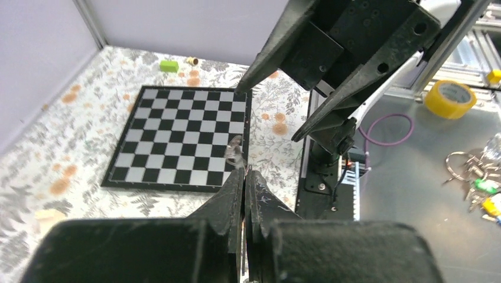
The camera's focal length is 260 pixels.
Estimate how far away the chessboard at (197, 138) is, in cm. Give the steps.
Actual size ≈ 31.3 cm
Endpoints: (121, 135), (248, 141)
Apparent size = √((248 − 121)² + (141 − 135)²) = 127 px
Distance = focal length × actual size / apparent size = 260 × 31.3 / 127 = 64.1 cm
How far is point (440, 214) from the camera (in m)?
0.53
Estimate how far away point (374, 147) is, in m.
0.63
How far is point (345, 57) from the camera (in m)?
0.21
